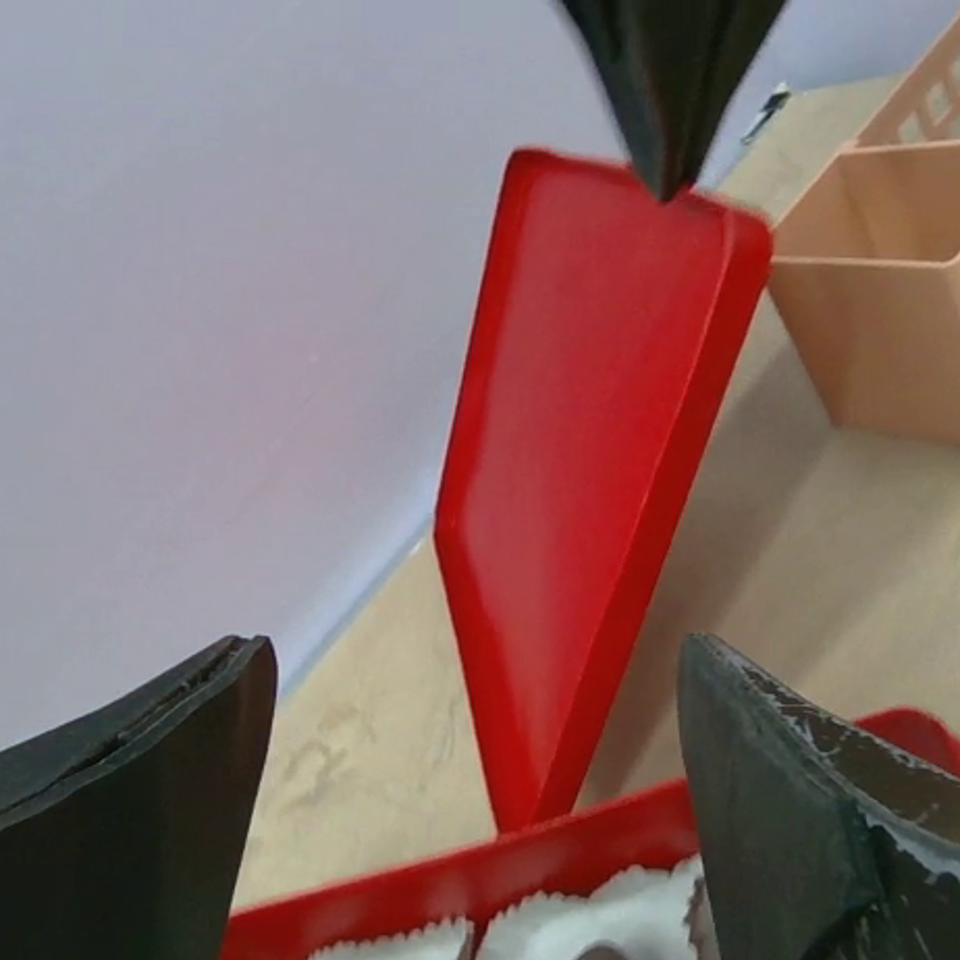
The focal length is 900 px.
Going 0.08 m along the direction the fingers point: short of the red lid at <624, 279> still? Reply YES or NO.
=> YES
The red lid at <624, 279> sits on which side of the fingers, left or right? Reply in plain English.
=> Relative to the gripper, the red lid at <624, 279> is on the right.
